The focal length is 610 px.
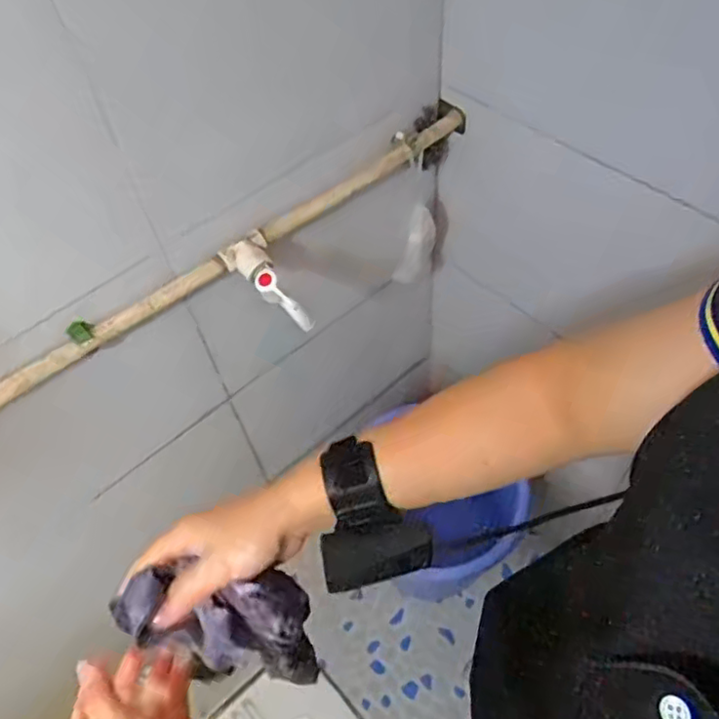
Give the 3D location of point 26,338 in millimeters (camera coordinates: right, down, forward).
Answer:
(-377, -24, 695)

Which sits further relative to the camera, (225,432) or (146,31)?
(225,432)

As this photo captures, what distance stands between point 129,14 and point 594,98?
48.5 cm

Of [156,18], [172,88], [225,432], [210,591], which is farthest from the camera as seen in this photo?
[225,432]

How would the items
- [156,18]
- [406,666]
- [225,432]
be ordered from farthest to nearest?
[406,666] → [225,432] → [156,18]

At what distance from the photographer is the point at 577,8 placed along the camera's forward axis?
350 mm

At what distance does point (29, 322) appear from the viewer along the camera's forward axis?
0.675 metres

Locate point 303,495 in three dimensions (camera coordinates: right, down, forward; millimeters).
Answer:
(-37, 91, 410)

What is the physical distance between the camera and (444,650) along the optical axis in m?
1.235

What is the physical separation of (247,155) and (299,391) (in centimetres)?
44.3

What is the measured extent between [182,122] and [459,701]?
1133mm

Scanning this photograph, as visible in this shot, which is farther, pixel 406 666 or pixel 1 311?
pixel 406 666

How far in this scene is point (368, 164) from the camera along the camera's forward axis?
79.6cm

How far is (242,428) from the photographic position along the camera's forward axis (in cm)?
107.1

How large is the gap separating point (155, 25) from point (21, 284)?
31.0 cm

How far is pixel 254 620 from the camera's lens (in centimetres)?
39.1

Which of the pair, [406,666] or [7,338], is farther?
[406,666]

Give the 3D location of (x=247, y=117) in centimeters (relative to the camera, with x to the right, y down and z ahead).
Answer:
(-13.4, -28.8, 73.3)

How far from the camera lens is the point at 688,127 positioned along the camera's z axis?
49.3 centimetres

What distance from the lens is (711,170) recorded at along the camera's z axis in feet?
1.794

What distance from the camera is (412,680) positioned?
47.82 inches

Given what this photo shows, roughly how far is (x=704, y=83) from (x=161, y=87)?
1.847 feet

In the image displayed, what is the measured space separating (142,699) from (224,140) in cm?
61.6
